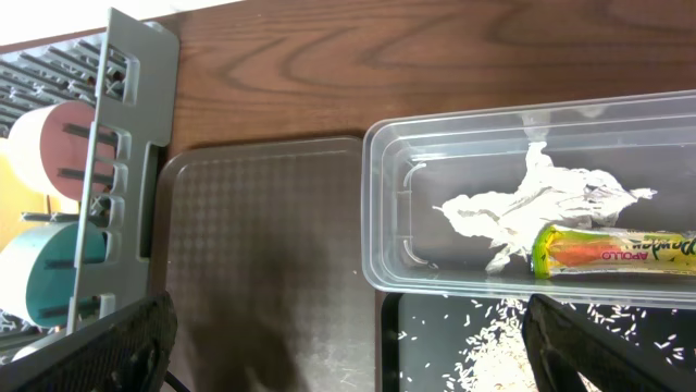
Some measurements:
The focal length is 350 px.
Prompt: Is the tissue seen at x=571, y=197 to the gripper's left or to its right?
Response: right

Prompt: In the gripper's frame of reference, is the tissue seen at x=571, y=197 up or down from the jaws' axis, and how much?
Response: 2.1 in down

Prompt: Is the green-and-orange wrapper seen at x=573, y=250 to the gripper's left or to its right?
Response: right

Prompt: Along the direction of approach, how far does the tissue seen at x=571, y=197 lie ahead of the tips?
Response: roughly 7.8 in

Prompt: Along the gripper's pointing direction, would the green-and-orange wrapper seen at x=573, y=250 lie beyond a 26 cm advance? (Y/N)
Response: N

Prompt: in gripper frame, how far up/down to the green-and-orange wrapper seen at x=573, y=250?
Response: 3.5 in down

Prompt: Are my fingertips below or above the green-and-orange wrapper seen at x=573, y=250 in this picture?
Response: below

